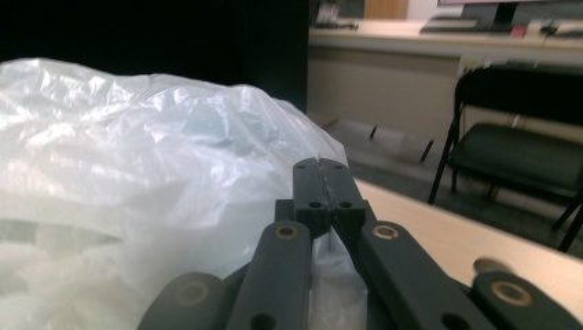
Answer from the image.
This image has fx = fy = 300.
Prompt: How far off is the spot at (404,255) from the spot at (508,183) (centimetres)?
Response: I'd say 117cm.

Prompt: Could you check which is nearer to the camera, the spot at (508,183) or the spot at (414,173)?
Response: I'd say the spot at (508,183).

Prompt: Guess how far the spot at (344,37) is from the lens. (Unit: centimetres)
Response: I'd say 158cm.

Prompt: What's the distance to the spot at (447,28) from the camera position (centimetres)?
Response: That's 147cm.

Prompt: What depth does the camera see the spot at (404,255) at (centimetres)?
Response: Roughly 6cm.

